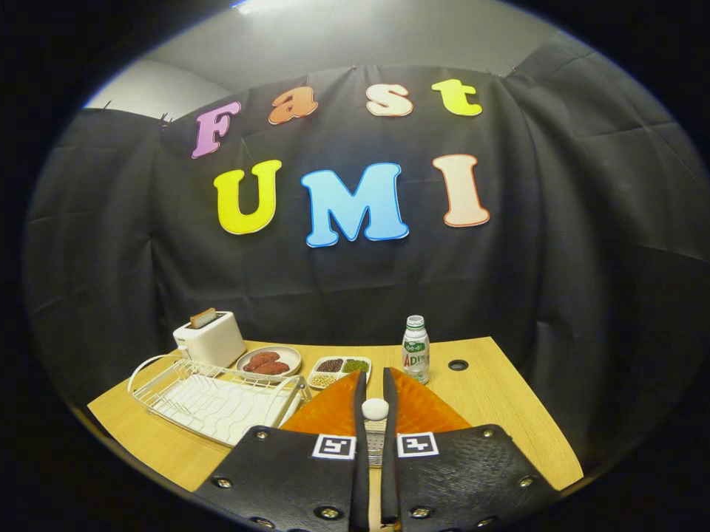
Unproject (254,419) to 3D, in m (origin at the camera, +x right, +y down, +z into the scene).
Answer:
(-0.223, 0.360, 0.375)

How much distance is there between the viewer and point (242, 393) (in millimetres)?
465

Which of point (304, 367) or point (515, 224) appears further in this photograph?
point (515, 224)

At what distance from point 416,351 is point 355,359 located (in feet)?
0.73

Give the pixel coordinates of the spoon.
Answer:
(375, 408)

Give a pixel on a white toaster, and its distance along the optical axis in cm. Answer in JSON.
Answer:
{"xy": [210, 338], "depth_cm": 55.4}

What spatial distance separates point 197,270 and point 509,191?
3.995ft

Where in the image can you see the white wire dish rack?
(216,399)

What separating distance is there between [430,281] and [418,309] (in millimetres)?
112

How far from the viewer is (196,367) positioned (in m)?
0.50

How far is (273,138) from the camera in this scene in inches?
29.20

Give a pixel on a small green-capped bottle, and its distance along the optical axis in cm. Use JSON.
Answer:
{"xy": [416, 351], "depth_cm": 46.2}

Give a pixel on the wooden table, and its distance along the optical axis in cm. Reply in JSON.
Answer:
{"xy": [490, 399], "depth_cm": 38.0}

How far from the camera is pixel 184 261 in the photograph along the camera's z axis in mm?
834

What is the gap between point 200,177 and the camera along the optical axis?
780 mm

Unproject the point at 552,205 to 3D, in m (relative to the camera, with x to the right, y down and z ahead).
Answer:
(0.654, -0.246, 0.589)

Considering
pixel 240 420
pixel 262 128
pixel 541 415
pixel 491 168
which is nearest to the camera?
pixel 541 415

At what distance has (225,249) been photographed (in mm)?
811

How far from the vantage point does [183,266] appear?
83.8cm

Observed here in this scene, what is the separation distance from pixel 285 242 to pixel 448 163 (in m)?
0.62

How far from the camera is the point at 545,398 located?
537mm

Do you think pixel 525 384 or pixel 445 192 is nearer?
pixel 525 384
